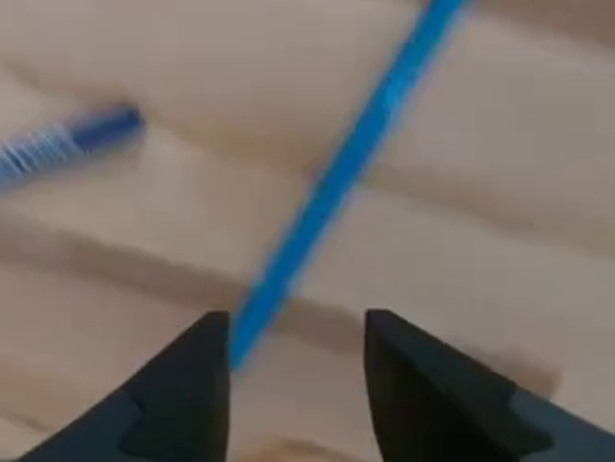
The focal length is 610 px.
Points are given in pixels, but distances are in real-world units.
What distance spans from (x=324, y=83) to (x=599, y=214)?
8.9cm

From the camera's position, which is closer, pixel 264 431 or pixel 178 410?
pixel 178 410

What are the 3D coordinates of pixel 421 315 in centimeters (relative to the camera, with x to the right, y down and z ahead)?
(3.4, 2.5, 18.8)

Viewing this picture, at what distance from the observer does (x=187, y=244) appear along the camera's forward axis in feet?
0.59

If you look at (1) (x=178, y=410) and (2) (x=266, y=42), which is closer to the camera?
(1) (x=178, y=410)

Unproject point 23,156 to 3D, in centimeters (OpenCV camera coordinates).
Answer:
(-8.3, -2.2, 17.0)

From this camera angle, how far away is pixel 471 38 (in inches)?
6.79

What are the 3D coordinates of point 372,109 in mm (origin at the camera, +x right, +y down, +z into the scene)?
(18, -34, 175)

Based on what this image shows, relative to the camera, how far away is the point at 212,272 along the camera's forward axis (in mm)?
181

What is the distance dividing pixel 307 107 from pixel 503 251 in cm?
7.2

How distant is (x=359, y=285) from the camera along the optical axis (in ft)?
0.61

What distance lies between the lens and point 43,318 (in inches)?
7.10

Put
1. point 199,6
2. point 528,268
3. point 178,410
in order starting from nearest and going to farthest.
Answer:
1. point 178,410
2. point 199,6
3. point 528,268

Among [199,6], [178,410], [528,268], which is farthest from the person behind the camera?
[528,268]

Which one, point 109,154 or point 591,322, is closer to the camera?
point 109,154

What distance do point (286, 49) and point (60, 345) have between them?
11.3 centimetres

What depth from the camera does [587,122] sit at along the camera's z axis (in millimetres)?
179

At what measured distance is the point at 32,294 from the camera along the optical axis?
179mm

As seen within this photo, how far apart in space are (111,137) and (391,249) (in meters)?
0.09

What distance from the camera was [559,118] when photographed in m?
0.18

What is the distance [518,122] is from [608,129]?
26 millimetres

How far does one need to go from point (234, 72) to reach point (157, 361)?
10.9 centimetres

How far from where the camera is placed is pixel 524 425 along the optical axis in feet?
0.22
